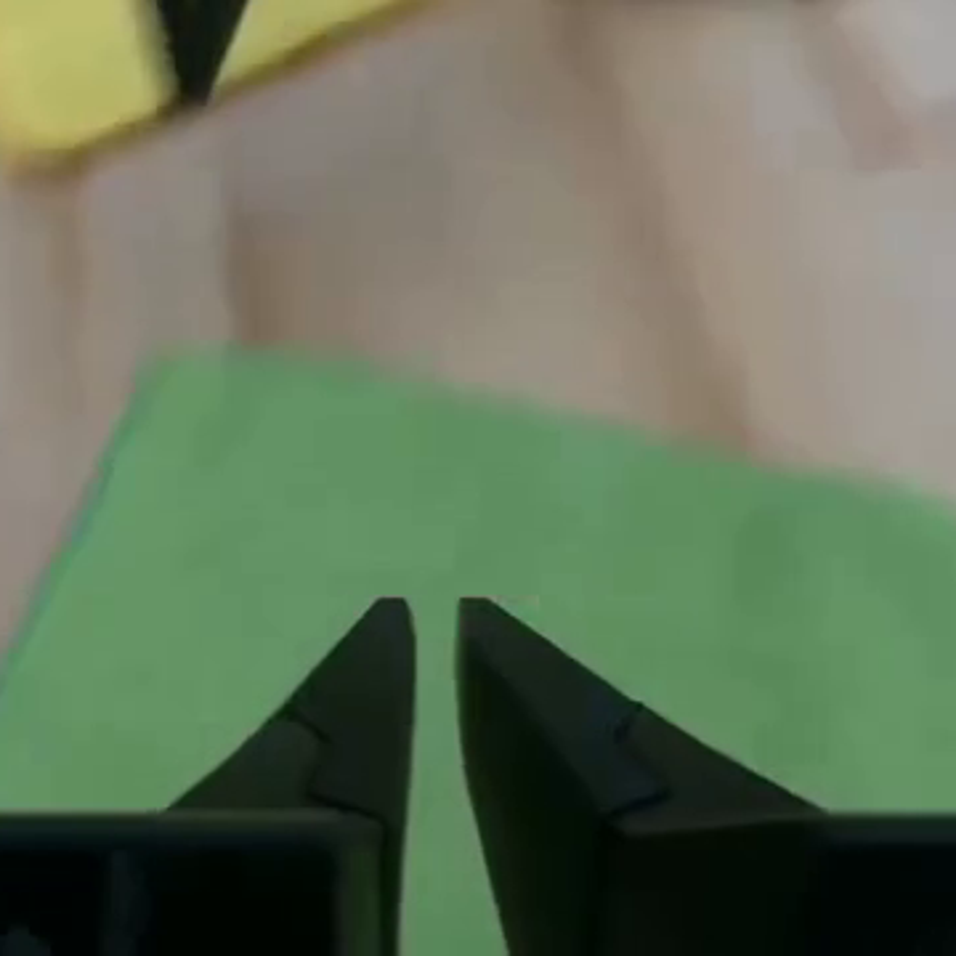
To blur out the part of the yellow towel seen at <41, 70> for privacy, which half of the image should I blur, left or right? left
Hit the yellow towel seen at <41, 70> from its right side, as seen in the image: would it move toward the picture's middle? no
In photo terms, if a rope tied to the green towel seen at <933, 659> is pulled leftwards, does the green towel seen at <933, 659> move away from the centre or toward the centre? toward the centre
